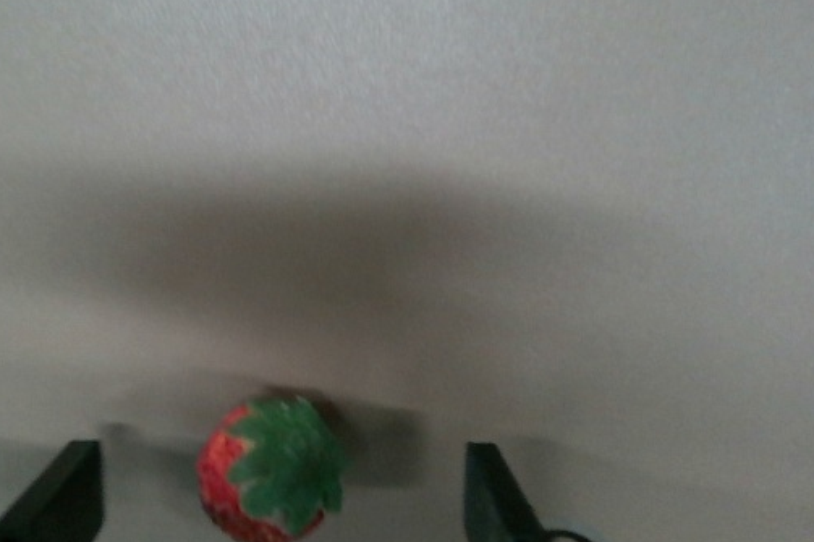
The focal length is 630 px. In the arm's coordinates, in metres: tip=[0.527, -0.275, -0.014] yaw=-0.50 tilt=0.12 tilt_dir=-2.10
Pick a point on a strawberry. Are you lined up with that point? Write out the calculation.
Strawberry: pixel (272, 471)
Where the gripper would land: (284, 457)
Offset right in the image ≈ 0.000 m
Offset up in the image ≈ 0.013 m (measured parallel to the ground, though from here the point appears below the landing spot)
Image right, in the arm's axes = (cos(yaw), sin(yaw)) = (cos(-0.50), sin(-0.50)) = (0.878, -0.479)
Image up, in the arm's axes = (-sin(yaw), cos(yaw)) = (0.479, 0.878)
Move = offset right * image right + offset up * image up = 0.000 * (0.878, -0.479) + 0.013 * (0.479, 0.878) = (0.006, 0.011) m
New position = tip + move = (0.527, -0.275) + (0.006, 0.011) = (0.533, -0.264) m
Length of the move = sqrt(0.006^2 + 0.011^2) = 0.013 m
Lined up (within 0.02 m)? 0.013 < 0.02, so yes
